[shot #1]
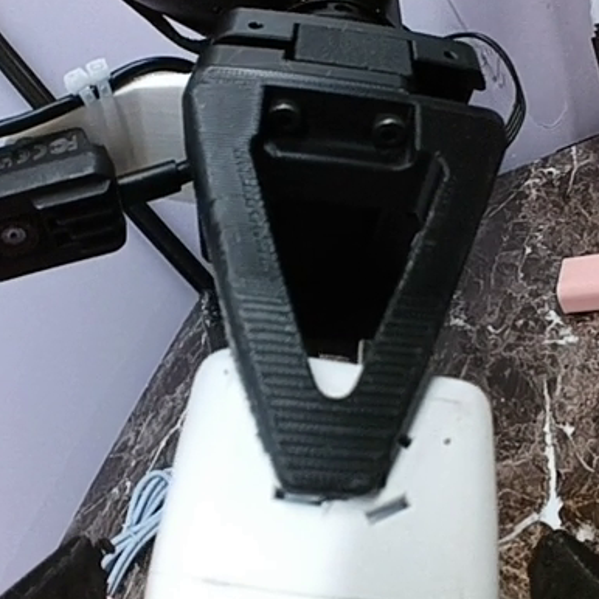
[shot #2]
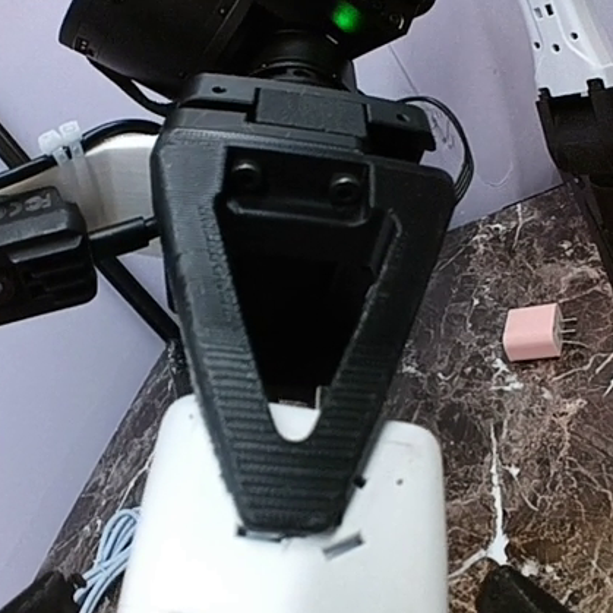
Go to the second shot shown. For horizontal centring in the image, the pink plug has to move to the left.
